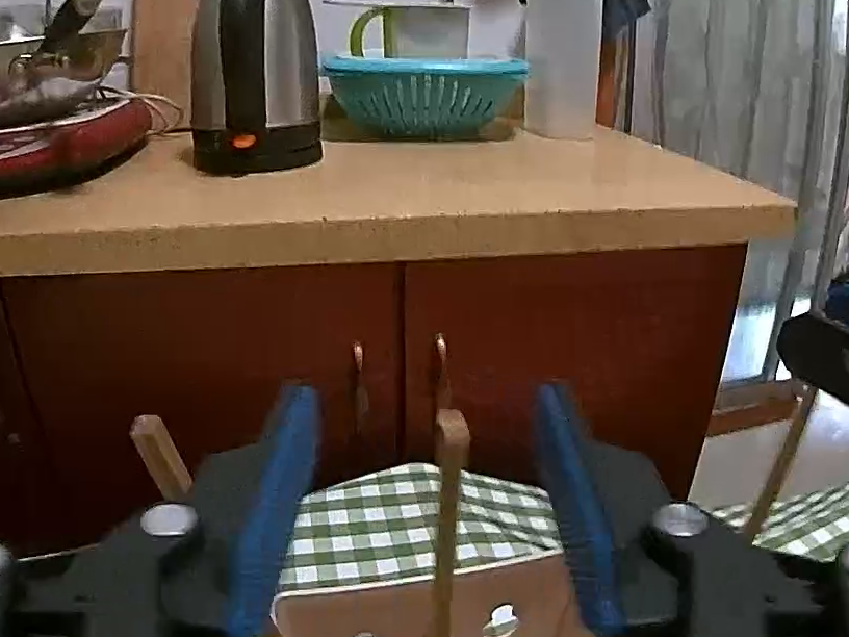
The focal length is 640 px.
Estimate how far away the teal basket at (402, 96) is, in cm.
84.7
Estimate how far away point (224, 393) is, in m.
0.556
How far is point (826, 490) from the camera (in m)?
0.472
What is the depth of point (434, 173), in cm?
66.9
